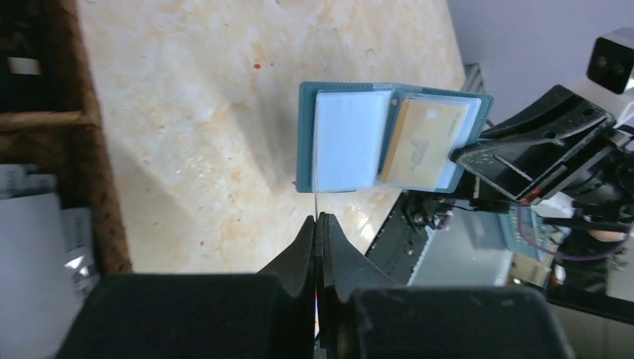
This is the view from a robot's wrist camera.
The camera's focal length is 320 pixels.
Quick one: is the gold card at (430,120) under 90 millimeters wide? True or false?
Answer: True.
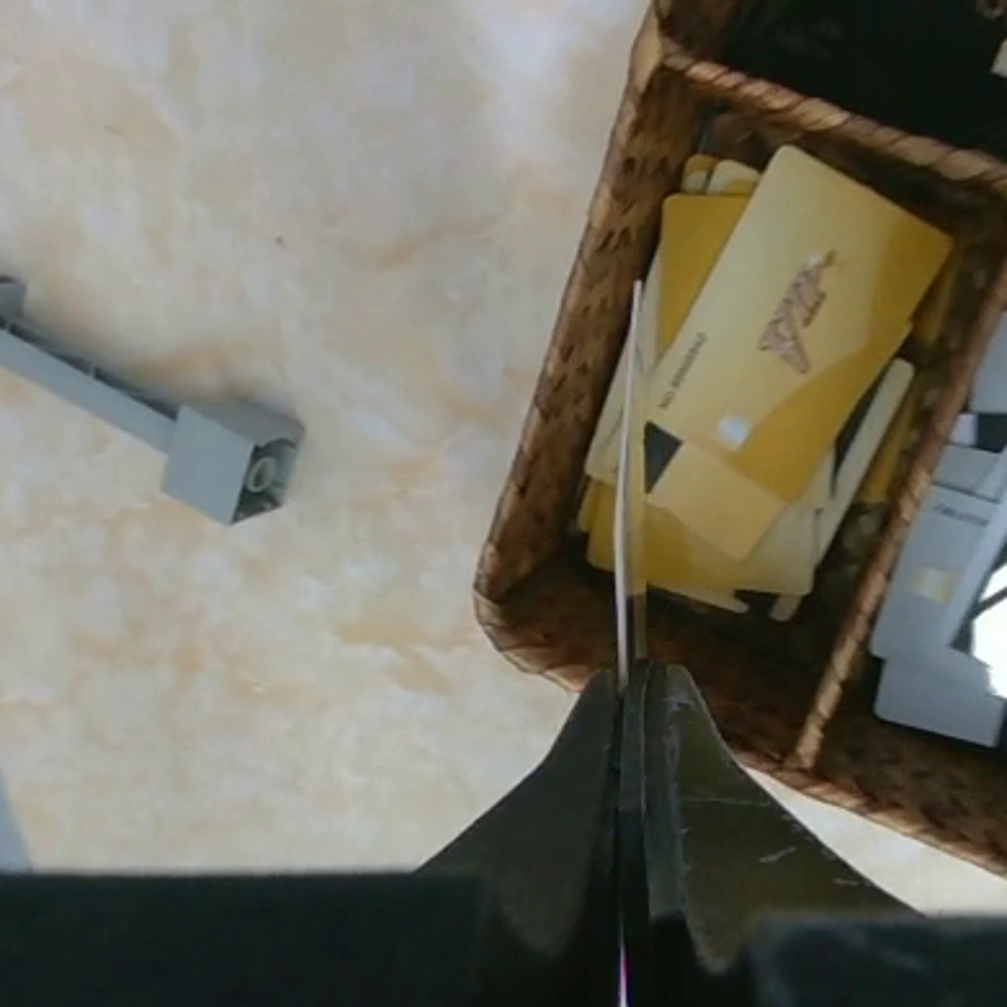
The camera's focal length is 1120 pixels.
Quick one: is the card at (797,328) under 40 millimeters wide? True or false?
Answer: False.
